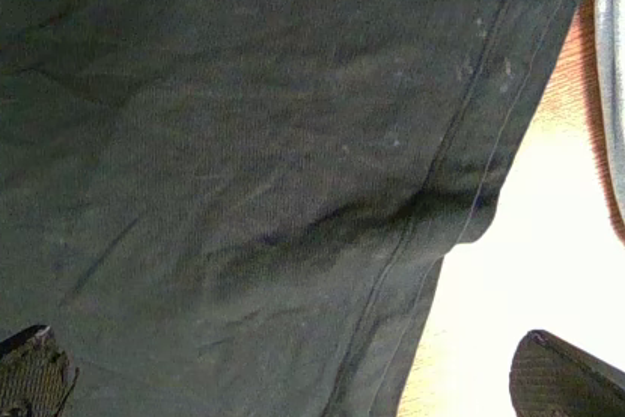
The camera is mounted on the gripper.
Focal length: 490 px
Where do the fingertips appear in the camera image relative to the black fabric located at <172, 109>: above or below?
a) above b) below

b) below

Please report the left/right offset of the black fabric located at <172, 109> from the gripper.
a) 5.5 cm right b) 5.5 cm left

b) 5.5 cm left

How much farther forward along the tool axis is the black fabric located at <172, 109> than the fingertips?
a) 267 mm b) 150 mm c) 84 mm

b) 150 mm

